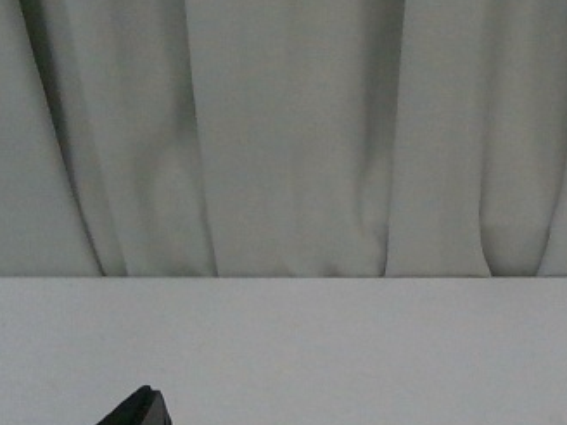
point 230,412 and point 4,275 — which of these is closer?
point 230,412

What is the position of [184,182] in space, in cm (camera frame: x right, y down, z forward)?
(-7.7, -2.3, 55.4)

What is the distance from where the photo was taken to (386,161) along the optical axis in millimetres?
519

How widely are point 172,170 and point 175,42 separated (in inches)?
4.12

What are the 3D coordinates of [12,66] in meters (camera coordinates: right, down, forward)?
(-0.187, -0.102, 0.505)

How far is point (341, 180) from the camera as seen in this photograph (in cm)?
52.8

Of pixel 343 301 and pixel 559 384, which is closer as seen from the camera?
pixel 559 384

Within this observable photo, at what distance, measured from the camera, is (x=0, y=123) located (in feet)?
1.742

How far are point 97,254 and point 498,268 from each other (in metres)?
0.345

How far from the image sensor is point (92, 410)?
1.559 ft

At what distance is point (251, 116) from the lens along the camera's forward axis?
19.47 inches

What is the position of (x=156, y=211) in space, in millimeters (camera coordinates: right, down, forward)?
(-102, 0, 576)

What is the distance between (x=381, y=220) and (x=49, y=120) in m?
0.264

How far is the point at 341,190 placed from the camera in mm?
533

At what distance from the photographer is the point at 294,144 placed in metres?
0.511

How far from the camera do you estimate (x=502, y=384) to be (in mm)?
460

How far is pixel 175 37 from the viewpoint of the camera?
488mm

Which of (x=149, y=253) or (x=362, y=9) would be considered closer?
(x=362, y=9)

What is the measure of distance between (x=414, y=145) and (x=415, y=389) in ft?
0.563

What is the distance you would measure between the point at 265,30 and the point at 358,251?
0.203 metres

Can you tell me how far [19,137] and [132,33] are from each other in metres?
0.126
